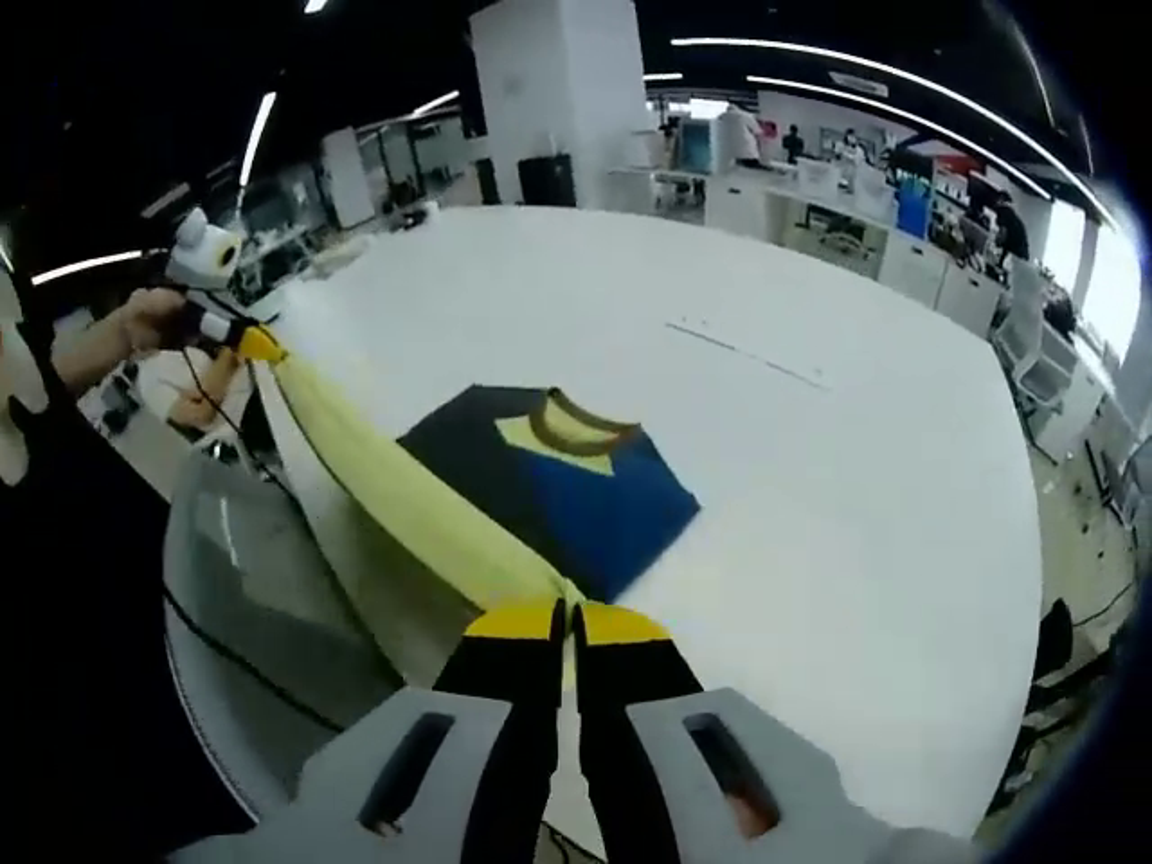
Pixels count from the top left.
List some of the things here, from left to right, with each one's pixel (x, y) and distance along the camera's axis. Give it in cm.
white cabinet: [627, 191], 276.4 cm
white cabinet: [735, 207], 186.6 cm
white office chair: [818, 179], 145.4 cm

